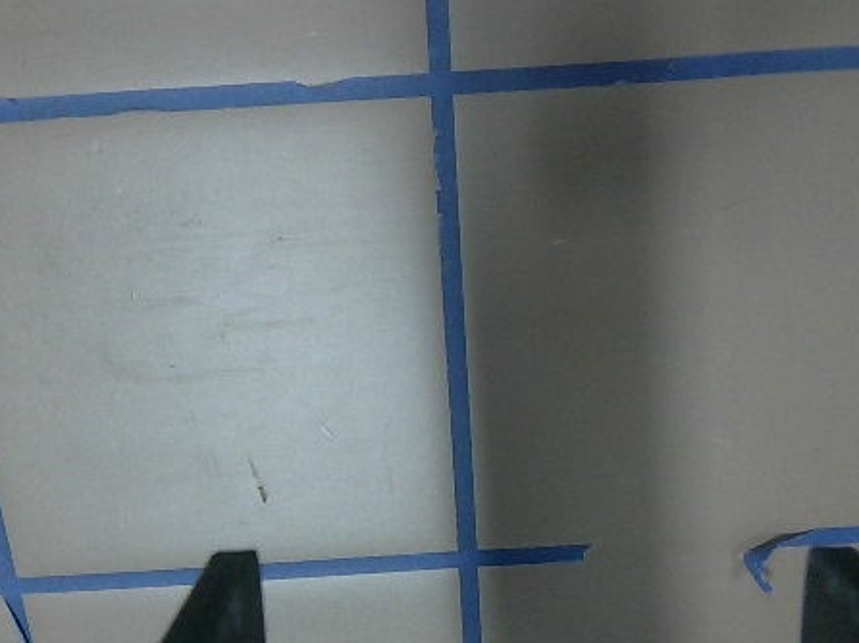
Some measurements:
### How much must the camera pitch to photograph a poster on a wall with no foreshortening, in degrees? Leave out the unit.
74

